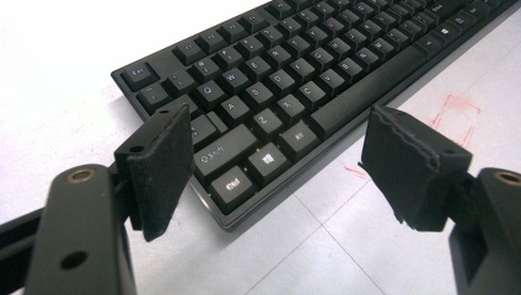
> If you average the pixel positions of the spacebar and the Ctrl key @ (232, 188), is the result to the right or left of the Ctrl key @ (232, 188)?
Right
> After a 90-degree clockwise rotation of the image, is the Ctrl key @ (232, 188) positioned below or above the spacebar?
Above
